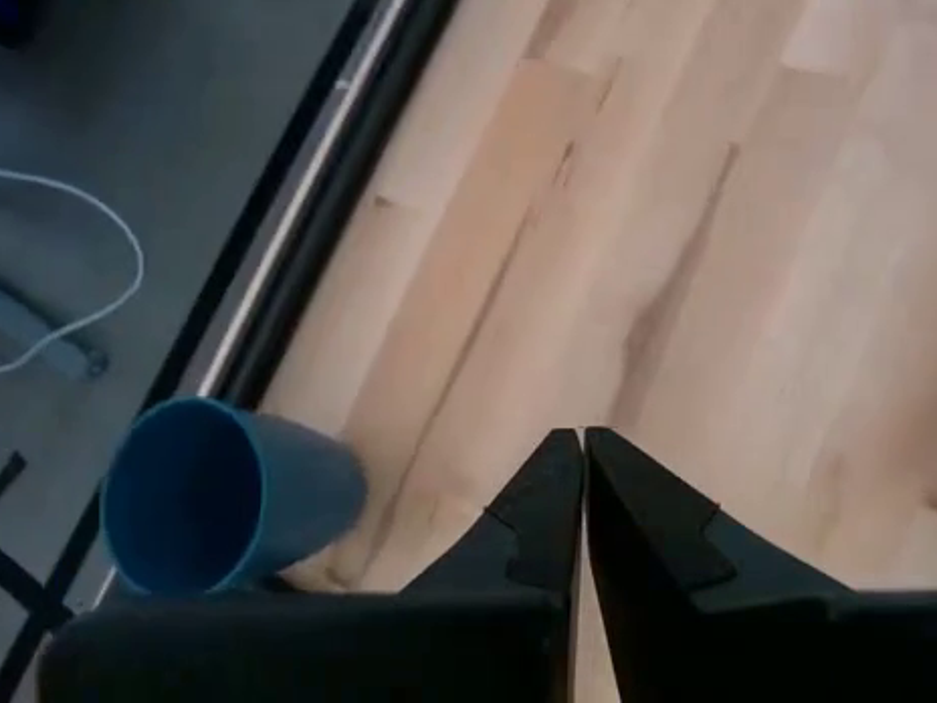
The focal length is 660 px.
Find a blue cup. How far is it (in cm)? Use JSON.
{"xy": [221, 495], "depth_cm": 30.8}
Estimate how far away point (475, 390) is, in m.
0.34
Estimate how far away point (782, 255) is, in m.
0.31
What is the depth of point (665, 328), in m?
0.32
